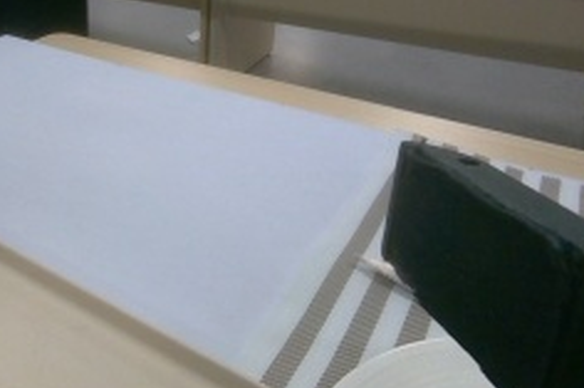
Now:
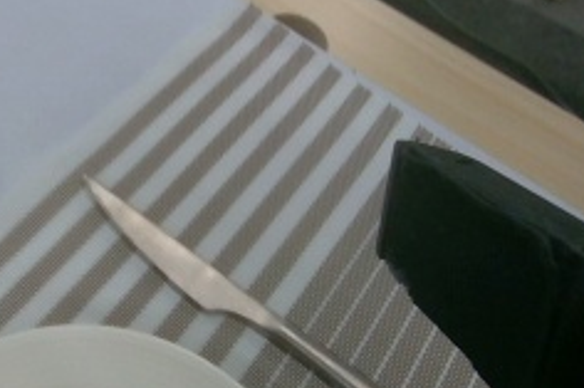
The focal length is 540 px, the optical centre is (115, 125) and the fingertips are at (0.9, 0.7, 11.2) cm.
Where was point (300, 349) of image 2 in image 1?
out of view
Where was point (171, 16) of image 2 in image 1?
[351, 150]
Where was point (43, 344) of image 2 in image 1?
[426, 356]
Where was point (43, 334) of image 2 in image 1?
[413, 349]
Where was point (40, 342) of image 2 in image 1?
[419, 354]
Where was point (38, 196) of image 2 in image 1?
[319, 273]
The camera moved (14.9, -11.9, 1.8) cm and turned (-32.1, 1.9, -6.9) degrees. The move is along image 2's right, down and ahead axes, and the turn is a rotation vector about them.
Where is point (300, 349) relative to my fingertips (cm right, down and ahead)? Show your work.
Same point in image 1: out of view, so can't triangulate
Estimated depth ≈ 26.4 cm
Right of the camera ≈ 9.1 cm
Down from the camera ≈ 11.1 cm
Offset = (right, down, depth) - fingertips = (9.1, 11.1, 26.4) - (0.9, 0.7, 11.2) = (8.2, 10.4, 15.2) cm
Would closing now pinch that exact spot? no
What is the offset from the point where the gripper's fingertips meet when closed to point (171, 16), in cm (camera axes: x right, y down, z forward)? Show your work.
Same point in image 1: (351, 150)
Lens distortion: small
Corrected for the turn = (351, 150) rotated by (32.1, -1.9, 6.9) degrees = (373, -144)
Parallax in x = 373 - 171 = 202 px
Pixels from centre = 373 - 115 = 258 px
Depth = (focal length × move right - pixels from centre × move ahead) / parallax = (540 × 14.9 - 258 × 1.8) / 202 = (8046 - 464.4) / 202 = 7581.6 / 202 = 37.5 cm
Right of the camera = (x - centre x) × depth / focal length = (171 - 115) × 37.5 / 540 = 3.9 cm
Down from the camera = (y - centre y) × depth / focal length = (16 - 125) × 37.5 / 540 = -7.6 cm
Offset = (right, down, depth) - fingertips = (3.9, -7.6, 37.5) - (0.9, 0.7, 11.2) = (3.0, -8.3, 26.3) cm
Would closing now pinch that exact spot? no
